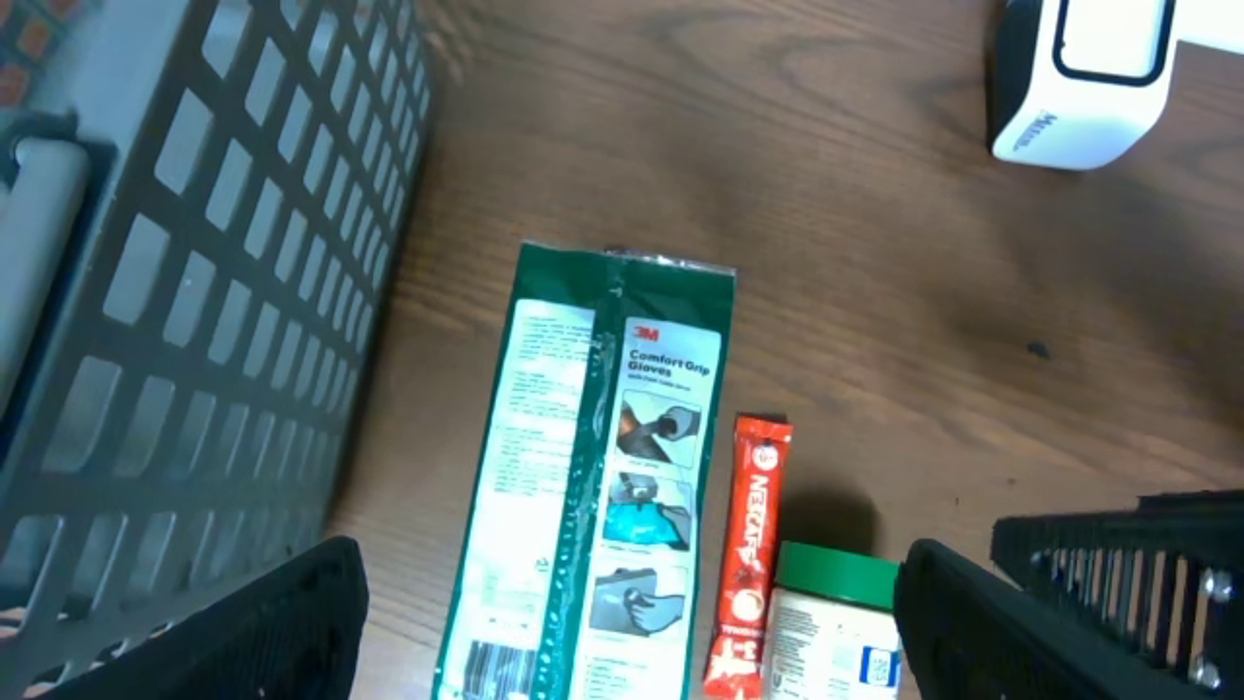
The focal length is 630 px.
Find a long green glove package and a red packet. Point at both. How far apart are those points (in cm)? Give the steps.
Long green glove package: pixel (572, 605), depth ≈ 34.3 cm
Red packet: pixel (762, 436), depth ≈ 38.0 cm
Offset across the image ≈ 14.1 cm
Depth offset = 38.0 − 34.3 = 3.7 cm
Total distance = √(offset across the image² + depth offset²) = √(14.1² + 3.7²) = 14.6 cm
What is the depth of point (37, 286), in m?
0.124
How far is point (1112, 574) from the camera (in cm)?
16.9
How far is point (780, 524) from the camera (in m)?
0.374
